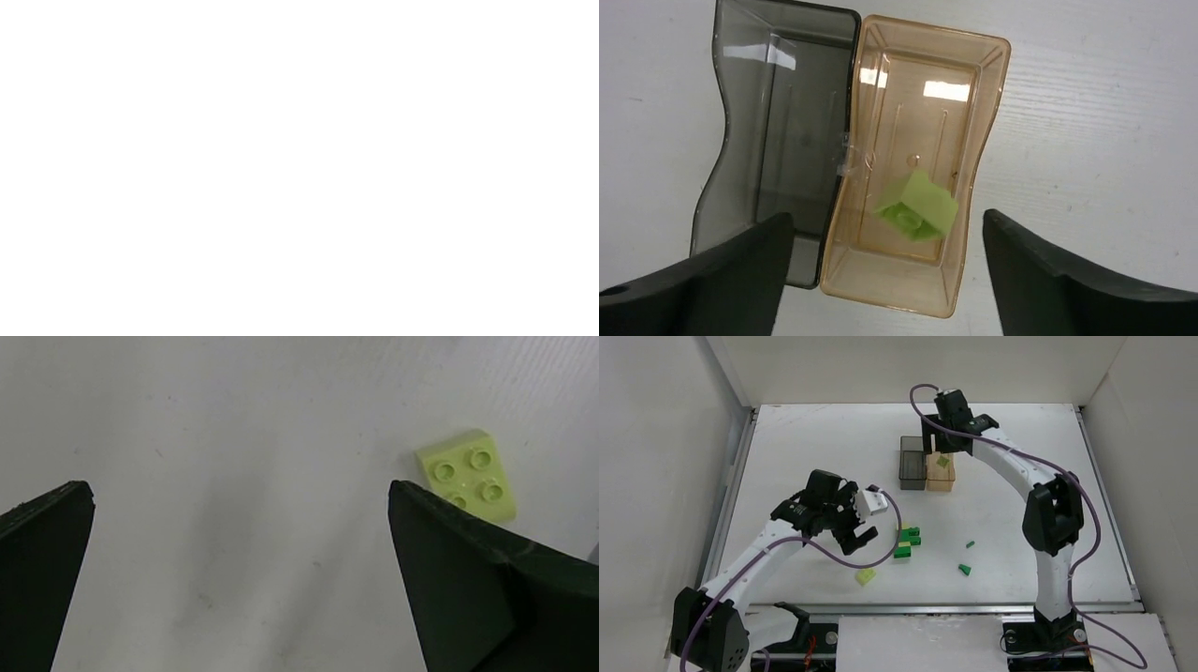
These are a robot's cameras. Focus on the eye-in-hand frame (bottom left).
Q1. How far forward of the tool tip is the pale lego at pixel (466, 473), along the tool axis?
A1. About 0.044 m

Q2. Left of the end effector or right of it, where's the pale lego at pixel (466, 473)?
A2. Right

